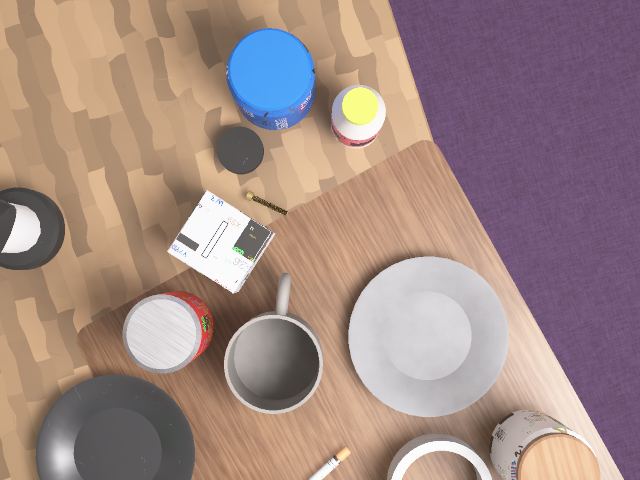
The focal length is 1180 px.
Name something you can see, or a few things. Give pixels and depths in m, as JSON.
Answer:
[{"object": "can", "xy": [167, 331], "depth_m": 0.982}, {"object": "bolt", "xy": [261, 201], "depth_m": 1.100}]

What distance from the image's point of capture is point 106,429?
109.8 cm

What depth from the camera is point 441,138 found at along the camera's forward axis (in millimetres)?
1913

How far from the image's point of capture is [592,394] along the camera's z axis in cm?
190.4

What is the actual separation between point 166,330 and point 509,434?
31.1cm

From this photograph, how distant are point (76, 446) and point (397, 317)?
1.054ft

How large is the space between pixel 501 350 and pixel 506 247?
83.7 centimetres

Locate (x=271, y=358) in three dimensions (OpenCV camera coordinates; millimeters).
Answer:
(-45, 110, 1100)

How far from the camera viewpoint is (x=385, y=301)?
109.6cm

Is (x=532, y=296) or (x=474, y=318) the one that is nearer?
(x=474, y=318)

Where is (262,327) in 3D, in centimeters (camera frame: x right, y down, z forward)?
(-5.4, 8.1, 110.0)

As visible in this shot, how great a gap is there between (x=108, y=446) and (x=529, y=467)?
393 mm

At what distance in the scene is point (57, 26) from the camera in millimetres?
1110

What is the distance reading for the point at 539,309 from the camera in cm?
190.7

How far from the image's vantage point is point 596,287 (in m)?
1.91

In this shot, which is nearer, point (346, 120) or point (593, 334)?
point (346, 120)

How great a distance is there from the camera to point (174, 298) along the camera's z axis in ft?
3.23
